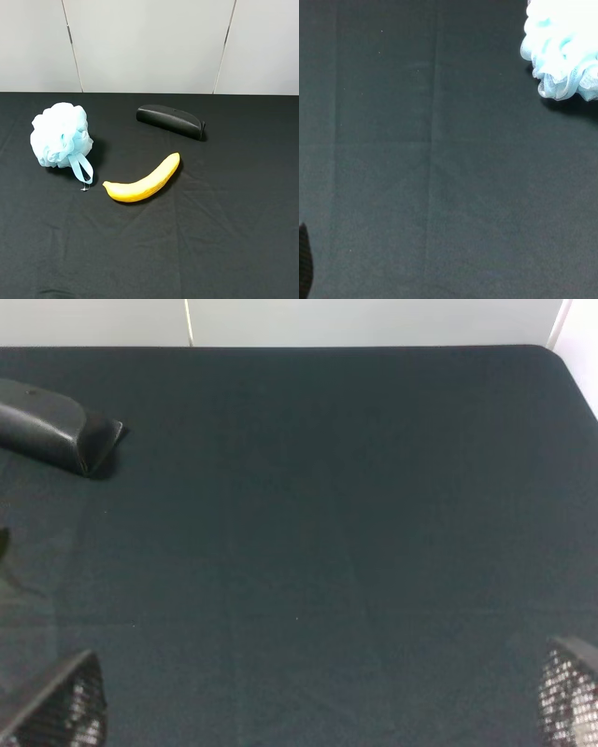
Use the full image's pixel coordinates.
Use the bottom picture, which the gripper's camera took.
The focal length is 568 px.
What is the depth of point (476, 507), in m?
0.483
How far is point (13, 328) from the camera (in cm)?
61.2
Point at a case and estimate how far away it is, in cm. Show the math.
Location: (51, 425)
Opposite edges: (42, 461), (66, 396)
Size in the image = sqrt((66 - 42)^2 + (461 - 396)^2) = 69 px
True size ≈ 5.9 cm
Distance from the camera = focal length * true size / size in the image = 568 * 5.9 / 69 = 48.6 cm
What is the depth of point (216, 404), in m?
0.558
